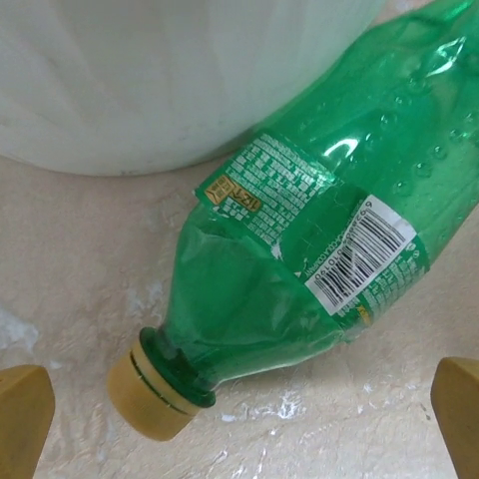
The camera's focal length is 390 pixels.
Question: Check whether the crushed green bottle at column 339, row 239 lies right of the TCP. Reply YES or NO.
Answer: YES.

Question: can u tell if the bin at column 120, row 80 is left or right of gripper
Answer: Left.

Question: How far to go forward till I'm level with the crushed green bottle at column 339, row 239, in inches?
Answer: Approximately 1.0 in.

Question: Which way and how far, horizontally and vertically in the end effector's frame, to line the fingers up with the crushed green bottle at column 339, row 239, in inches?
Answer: Right 1.1 in, then up 1.0 in.

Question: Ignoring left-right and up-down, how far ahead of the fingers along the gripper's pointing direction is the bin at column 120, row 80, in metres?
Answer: Approximately 0.010 m.

